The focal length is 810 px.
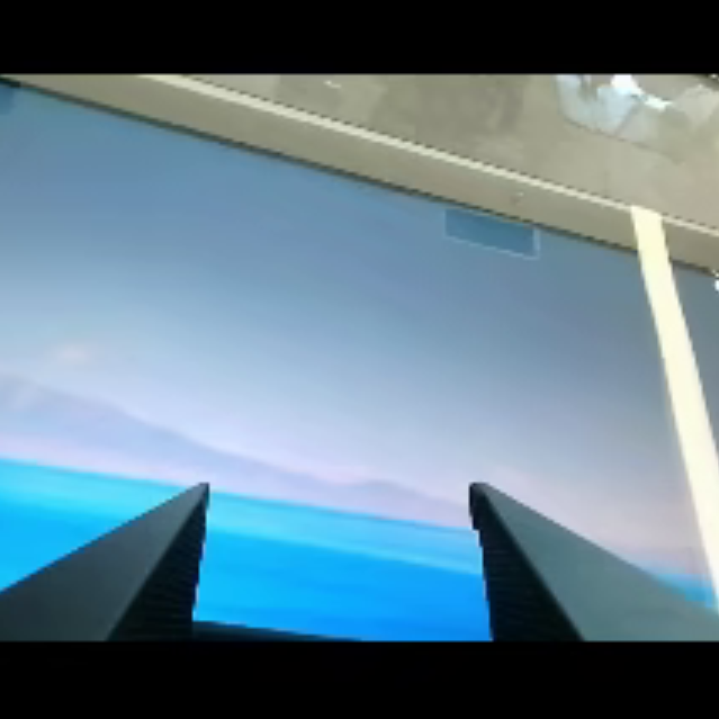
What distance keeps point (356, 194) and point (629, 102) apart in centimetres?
40.4

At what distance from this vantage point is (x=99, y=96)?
2.721ft

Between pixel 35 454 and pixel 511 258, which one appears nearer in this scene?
pixel 35 454

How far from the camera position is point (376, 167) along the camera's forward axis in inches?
34.94

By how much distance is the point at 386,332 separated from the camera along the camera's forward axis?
2.492 feet

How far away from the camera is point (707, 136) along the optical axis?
1.055 m

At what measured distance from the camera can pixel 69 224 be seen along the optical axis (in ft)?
2.388

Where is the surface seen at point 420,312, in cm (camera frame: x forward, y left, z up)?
(78.6, -5.9, 4.6)

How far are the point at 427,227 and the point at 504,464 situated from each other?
27.8 centimetres

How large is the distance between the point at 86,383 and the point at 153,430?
0.222 feet

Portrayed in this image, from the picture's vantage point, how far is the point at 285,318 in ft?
2.411

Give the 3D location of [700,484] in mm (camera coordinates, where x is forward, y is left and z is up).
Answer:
(757, -315, -116)

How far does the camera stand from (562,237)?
911 millimetres

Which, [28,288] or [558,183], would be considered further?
[558,183]

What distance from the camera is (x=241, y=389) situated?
678mm

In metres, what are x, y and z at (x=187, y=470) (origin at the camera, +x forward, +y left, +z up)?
(0.621, 0.133, -0.086)

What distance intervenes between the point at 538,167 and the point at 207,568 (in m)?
0.617

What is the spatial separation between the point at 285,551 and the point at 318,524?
0.036 m

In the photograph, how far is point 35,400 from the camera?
61.9 centimetres

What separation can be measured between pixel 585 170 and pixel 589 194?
0.041 m

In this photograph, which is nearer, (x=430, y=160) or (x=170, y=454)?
(x=170, y=454)
